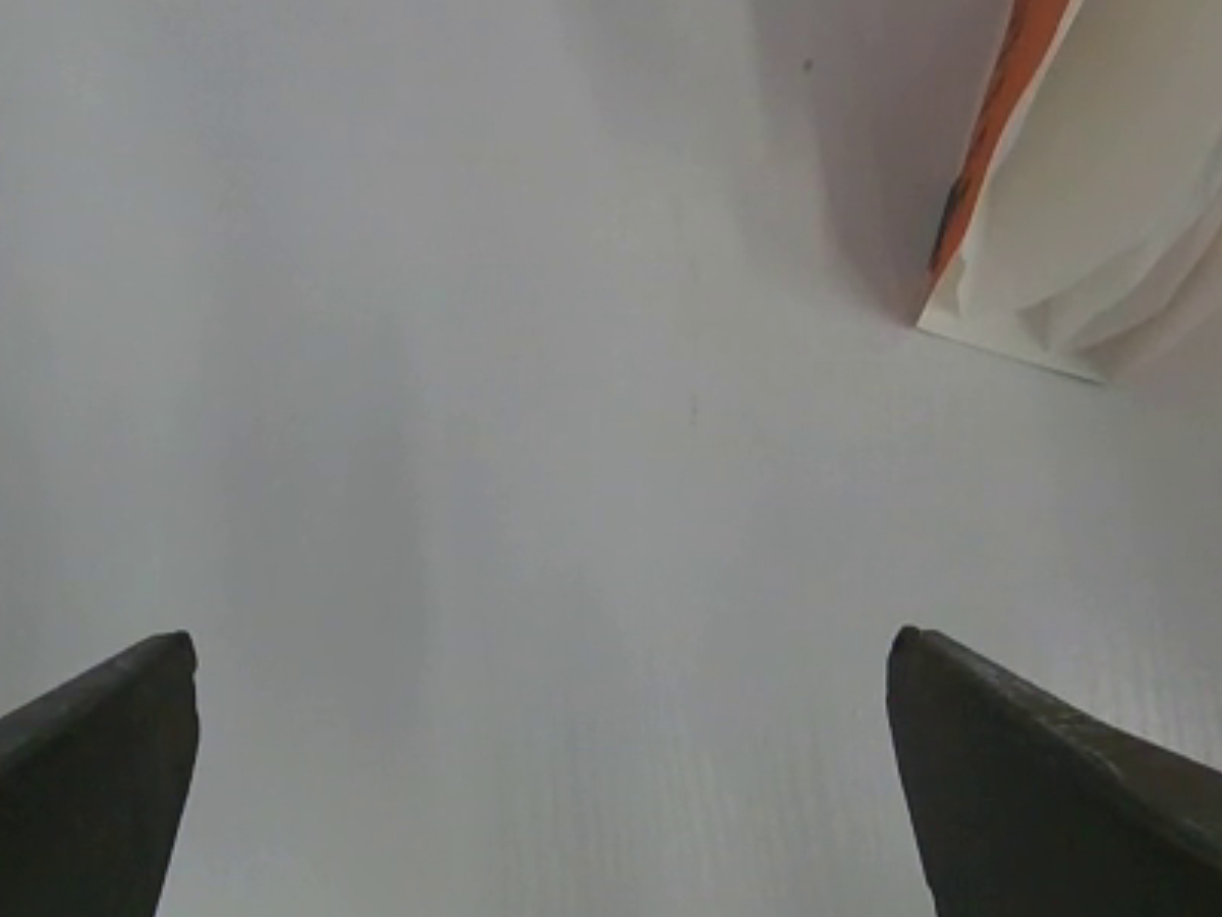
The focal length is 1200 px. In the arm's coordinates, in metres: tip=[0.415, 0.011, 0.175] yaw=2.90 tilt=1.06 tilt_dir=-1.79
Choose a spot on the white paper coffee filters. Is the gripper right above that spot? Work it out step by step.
White paper coffee filters: pixel (1202, 50)
Where the gripper would land: (574, 699)
Error right in the image ≈ 0.133 m
Error up in the image ≈ 0.129 m
Image right, in the arm's axes = (cos(yaw), sin(yaw)) = (cos(2.90), sin(2.90)) = (-0.971, 0.239)
Image up, in the arm's axes = (-sin(yaw), cos(yaw)) = (-0.239, -0.971)
Move = error right × image right + error up × image up = 0.133 × (-0.971, 0.239) + 0.129 × (-0.239, -0.971) = (-0.160, -0.093) m
Target = tip + move = (0.415, 0.011) + (-0.160, -0.093) = (0.255, -0.082) m
Distance to move = √((-0.160)² + (-0.093)²) = 0.185 m
Lined up (within 0.02 m)? 0.185 ≥ 0.02, so no
